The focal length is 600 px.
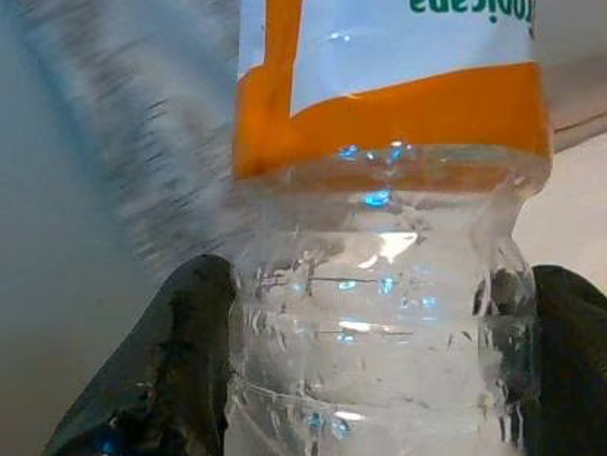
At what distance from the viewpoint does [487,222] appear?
0.08m

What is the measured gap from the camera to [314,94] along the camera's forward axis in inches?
2.96

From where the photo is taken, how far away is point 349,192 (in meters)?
0.08

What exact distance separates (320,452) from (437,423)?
15mm

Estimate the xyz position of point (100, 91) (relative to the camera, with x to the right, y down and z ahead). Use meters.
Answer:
(-0.191, -0.127, 0.577)

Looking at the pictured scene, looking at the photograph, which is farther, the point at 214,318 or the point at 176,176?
the point at 176,176

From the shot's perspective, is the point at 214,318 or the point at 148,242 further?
the point at 148,242

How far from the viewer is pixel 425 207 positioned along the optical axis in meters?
0.08

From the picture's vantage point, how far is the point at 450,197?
7.6cm

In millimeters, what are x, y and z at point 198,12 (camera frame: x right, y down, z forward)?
(-98, -199, 572)

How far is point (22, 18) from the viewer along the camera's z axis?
0.57 m

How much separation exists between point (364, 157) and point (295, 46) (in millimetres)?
17

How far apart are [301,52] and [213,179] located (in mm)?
528

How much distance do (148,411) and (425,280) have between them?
0.118ft

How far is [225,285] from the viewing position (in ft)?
0.29

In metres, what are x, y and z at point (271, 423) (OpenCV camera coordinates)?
(-0.004, 0.027, 0.083)

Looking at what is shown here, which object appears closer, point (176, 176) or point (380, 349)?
point (380, 349)

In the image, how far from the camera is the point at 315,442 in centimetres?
7.8

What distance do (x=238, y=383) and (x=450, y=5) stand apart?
5.7 cm

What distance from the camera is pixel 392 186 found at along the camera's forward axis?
7.5 cm

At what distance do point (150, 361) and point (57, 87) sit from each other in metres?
0.67
